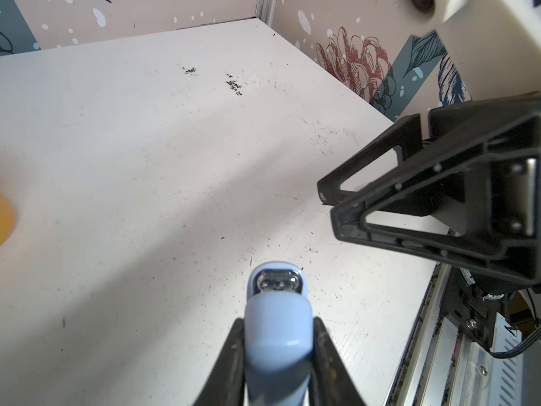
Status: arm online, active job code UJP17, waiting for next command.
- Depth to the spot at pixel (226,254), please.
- 29.2 cm
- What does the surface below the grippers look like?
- It is a flat white surface with dark specks and smudges on it.
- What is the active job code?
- The active job code is UJP17.
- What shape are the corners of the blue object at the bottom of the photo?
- Smooth and rounded
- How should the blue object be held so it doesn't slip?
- Grip it firmly from both sides
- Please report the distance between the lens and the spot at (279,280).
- 10.3 cm
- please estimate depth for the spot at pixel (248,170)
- 37.1 cm
